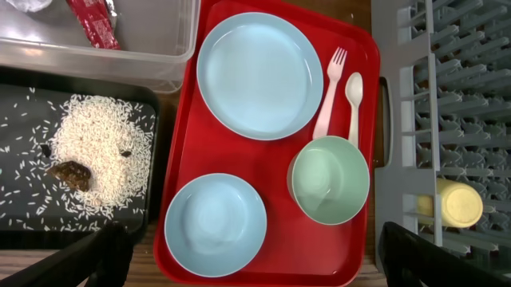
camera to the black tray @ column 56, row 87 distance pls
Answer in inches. It's 11.9in away.
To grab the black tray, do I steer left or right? Left, that's it.
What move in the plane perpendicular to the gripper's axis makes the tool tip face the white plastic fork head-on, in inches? Correction is 5.1in right and 0.0in up.
